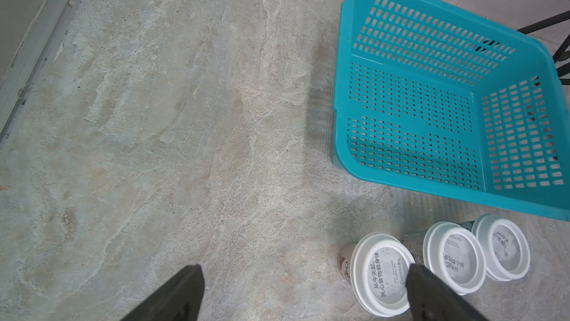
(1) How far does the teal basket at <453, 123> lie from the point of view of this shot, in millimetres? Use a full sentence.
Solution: The distance between the lens and the teal basket at <453, 123> is 389mm.
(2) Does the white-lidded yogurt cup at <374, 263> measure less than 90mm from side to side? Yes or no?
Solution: yes
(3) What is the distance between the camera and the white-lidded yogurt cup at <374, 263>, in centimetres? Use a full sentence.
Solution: The range from the camera to the white-lidded yogurt cup at <374, 263> is 22.2cm.
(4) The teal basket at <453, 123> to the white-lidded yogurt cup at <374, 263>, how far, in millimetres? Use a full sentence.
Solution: In the real scene, the teal basket at <453, 123> and the white-lidded yogurt cup at <374, 263> are separated by 293mm, point to point.
